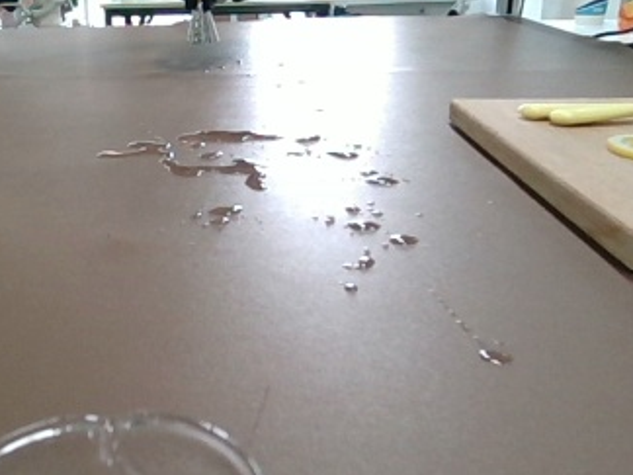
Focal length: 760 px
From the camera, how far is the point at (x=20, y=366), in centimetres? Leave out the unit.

25.2

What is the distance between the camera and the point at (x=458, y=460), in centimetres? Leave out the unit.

21.4

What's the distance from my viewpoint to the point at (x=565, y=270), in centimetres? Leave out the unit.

34.6

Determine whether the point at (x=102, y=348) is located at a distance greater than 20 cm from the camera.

Yes

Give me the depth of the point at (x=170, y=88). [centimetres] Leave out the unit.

80.6

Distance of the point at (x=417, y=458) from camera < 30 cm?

Yes

